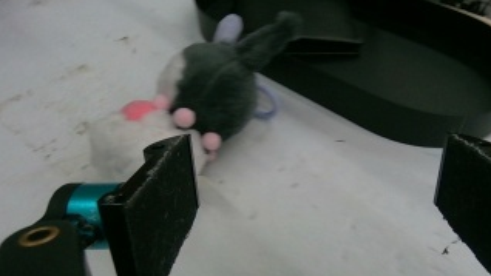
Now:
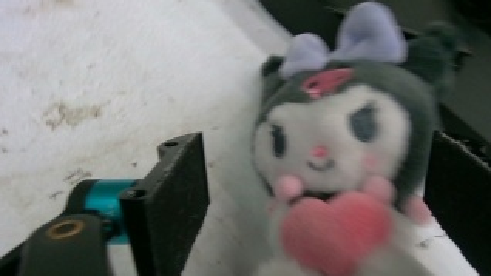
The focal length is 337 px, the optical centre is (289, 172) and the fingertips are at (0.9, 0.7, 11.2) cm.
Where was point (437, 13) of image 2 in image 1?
[338, 21]
